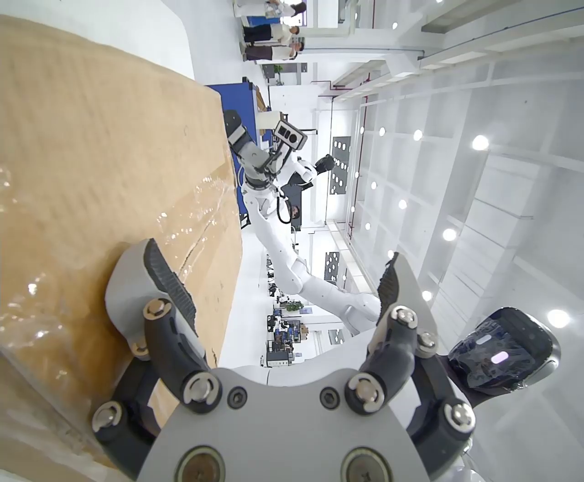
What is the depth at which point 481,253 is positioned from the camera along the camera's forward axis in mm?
4142

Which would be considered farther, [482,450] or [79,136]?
[482,450]

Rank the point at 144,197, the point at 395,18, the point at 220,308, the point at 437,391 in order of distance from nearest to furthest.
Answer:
the point at 437,391, the point at 144,197, the point at 220,308, the point at 395,18

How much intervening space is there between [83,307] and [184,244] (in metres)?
0.09

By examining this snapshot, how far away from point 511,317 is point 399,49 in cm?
642.3

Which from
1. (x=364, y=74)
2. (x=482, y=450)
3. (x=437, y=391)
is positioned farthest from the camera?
(x=364, y=74)

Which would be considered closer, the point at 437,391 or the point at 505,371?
the point at 437,391

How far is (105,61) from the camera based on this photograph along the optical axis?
8.2 centimetres

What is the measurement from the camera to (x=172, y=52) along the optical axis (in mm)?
472

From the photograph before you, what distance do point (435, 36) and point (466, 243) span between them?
14.578 ft

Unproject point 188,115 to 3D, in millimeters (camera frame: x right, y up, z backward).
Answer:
(-77, 107, -172)

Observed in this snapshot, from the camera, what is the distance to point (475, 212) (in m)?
4.23

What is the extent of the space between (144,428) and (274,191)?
49.5cm

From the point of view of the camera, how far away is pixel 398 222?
6266 millimetres

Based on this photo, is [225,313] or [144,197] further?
[225,313]

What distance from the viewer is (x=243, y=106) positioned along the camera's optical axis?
97.3cm

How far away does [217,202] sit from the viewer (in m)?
0.24

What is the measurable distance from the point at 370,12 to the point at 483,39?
326.6 cm

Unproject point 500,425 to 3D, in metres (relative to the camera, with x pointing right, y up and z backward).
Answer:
(3.593, -2.950, -3.153)

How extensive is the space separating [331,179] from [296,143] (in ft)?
25.21

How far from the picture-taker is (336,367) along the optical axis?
1.682ft

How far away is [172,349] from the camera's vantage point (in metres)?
0.07

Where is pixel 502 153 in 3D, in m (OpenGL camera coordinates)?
(3.911, 1.677, -3.619)
